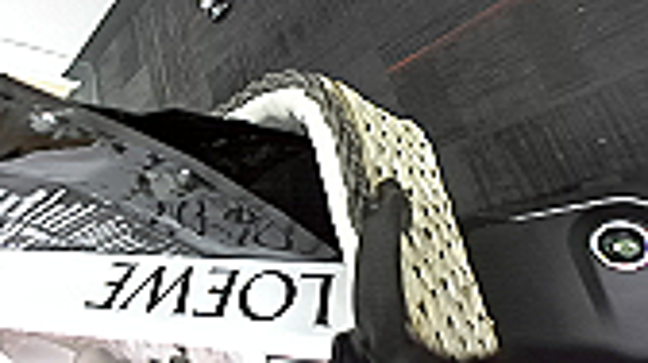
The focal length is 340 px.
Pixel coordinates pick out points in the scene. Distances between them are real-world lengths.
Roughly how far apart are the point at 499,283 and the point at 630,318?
0.437ft

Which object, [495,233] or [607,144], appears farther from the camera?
[607,144]

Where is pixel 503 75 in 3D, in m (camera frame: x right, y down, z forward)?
(0.400, -0.232, 0.711)

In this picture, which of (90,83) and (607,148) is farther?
(90,83)

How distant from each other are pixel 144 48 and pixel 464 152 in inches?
59.16

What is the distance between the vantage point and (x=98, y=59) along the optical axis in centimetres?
184.8

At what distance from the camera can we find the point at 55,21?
1.646 meters

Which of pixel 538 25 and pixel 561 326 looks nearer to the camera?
pixel 561 326

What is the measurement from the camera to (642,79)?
0.584m

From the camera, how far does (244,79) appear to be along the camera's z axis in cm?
116.4

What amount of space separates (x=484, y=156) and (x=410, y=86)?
24.3 cm

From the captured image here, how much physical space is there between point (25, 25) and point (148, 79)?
0.716 meters

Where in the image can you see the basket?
(414,195)

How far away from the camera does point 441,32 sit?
789 mm

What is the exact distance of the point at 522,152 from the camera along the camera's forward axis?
68.5 cm

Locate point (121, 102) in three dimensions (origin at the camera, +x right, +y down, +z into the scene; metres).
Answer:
(-0.964, -0.410, 1.673)

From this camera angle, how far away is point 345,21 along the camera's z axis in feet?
3.089

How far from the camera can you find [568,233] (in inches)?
16.56
